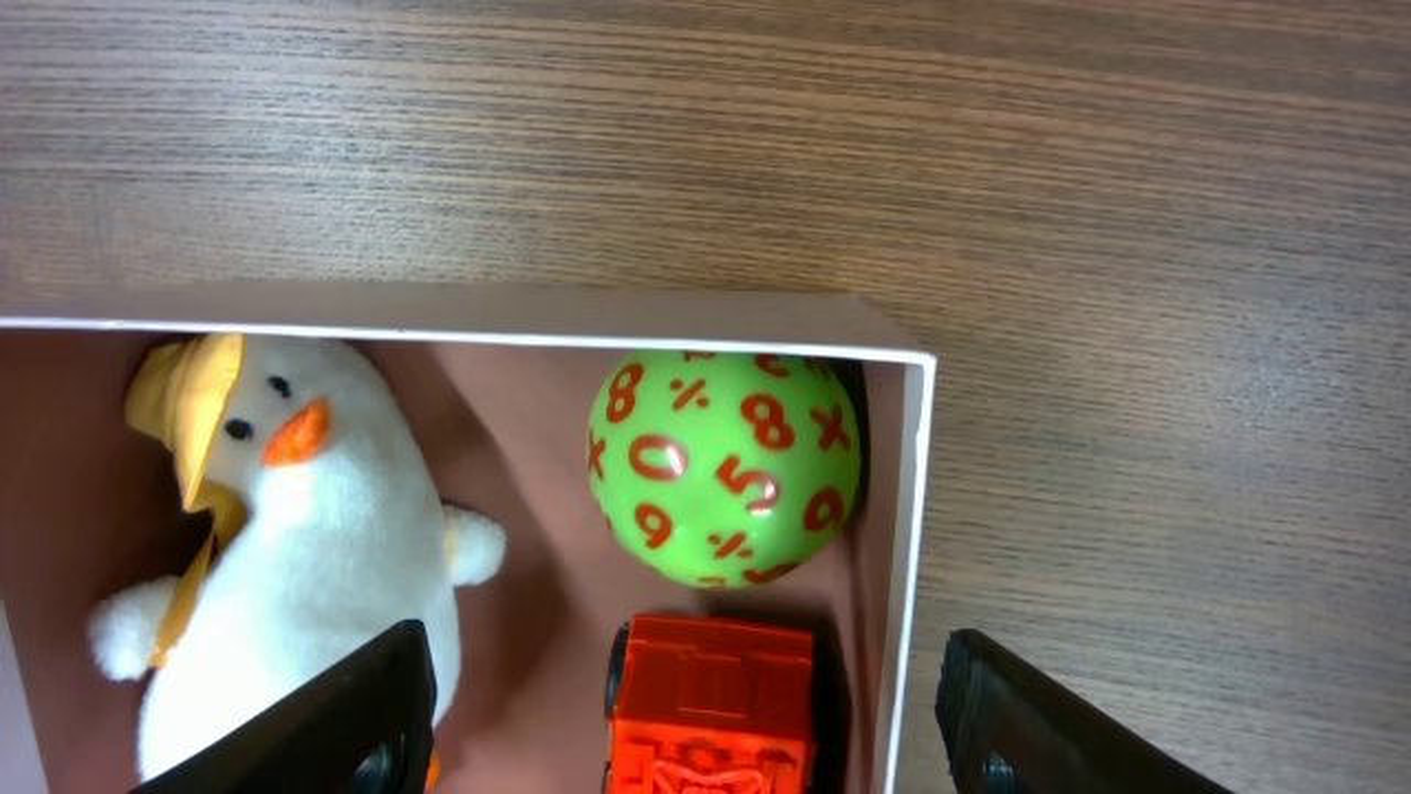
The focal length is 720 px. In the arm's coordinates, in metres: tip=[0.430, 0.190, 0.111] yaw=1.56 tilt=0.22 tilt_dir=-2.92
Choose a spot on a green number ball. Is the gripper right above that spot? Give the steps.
Green number ball: at (728, 442)
Spot straight below the gripper: (713, 508)
Offset right in the picture ~ 0.003 m
Offset up in the picture ~ 0.013 m
Picture right, in the arm's axes = (cos(yaw), sin(yaw)) = (cos(1.56), sin(1.56)) = (0.011, 1.000)
Picture up, in the arm's axes = (-sin(yaw), cos(yaw)) = (-1.000, 0.011)
Move = offset right * picture right + offset up * picture up = 0.003 * (0.011, 1.000) + 0.013 * (-1.000, 0.011) = (-0.013, 0.003) m
Target = tip + move = (0.430, 0.190) + (-0.013, 0.003) = (0.417, 0.193) m
Distance to move = sqrt((-0.013)**2 + 0.003**2) = 0.013 m
Lined up (within 0.02 m)? 0.013 < 0.02, so yes
